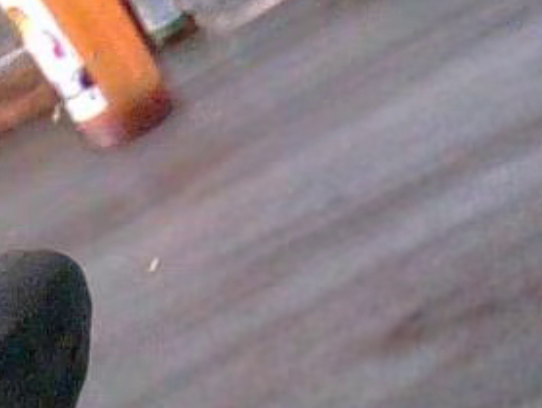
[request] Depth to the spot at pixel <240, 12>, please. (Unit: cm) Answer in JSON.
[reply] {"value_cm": 49.7}
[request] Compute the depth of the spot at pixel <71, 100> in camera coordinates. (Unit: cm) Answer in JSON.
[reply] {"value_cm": 41.0}
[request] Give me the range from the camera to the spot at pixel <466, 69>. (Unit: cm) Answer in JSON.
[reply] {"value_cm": 29.5}
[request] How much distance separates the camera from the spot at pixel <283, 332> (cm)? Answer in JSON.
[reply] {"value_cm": 20.8}
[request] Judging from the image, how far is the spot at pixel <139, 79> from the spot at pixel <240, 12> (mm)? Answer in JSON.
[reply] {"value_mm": 120}
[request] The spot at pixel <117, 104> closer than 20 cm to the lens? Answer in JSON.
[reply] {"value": false}
